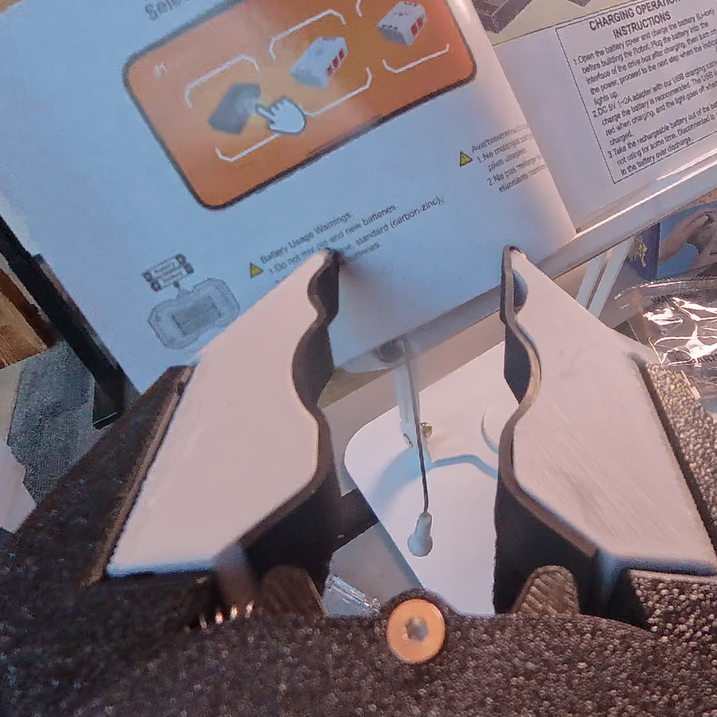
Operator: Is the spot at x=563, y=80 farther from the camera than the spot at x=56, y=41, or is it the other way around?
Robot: The spot at x=563, y=80
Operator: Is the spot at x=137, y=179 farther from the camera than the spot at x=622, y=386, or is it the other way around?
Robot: The spot at x=137, y=179
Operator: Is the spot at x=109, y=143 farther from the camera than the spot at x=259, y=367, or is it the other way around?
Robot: The spot at x=109, y=143
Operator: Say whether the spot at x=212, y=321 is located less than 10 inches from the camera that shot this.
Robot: Yes
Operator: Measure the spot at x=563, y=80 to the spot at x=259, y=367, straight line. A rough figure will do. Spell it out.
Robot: Seven inches
